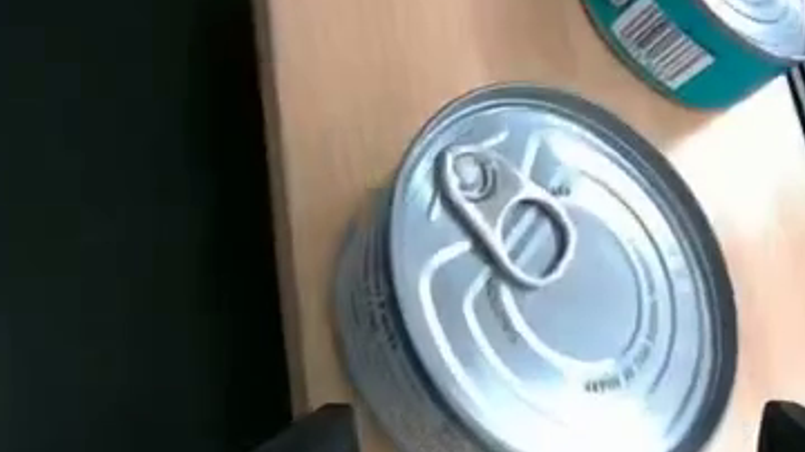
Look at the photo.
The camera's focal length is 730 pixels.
Q1. Suppose a toss meant for the silver-topped can at x=544, y=287 hit the teal-labelled can at x=712, y=1 instead. Did it go wide to the left or right of the target, as seen by the camera?
A1. Right.

Q2. If this photo were mirrored left-to-right, would the silver-topped can at x=544, y=287 then appear to the right of the teal-labelled can at x=712, y=1?
A2. Yes.

Q3. Tearing strips off a print of this image starting at its bottom, which of the teal-labelled can at x=712, y=1 or the silver-topped can at x=544, y=287 is torn away first?
A3. The silver-topped can.

Q4. If this photo were turned upside down, which would then appear higher in it: the silver-topped can at x=544, y=287 or the teal-labelled can at x=712, y=1?
A4. The silver-topped can.

